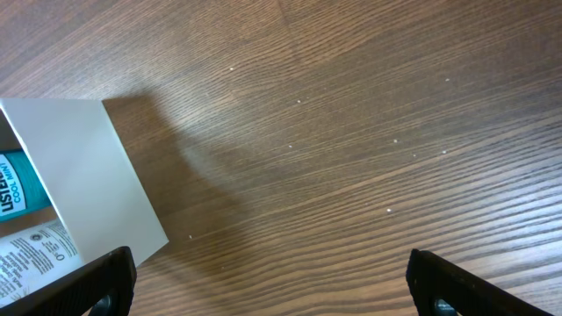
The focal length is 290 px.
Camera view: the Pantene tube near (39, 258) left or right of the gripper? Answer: It's left for the Pantene tube near (39, 258).
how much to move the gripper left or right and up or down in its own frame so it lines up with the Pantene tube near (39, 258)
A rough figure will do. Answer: You'd move 8 in left and 4 in down.
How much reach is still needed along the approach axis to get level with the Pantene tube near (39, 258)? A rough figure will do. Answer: Close to 4 in.
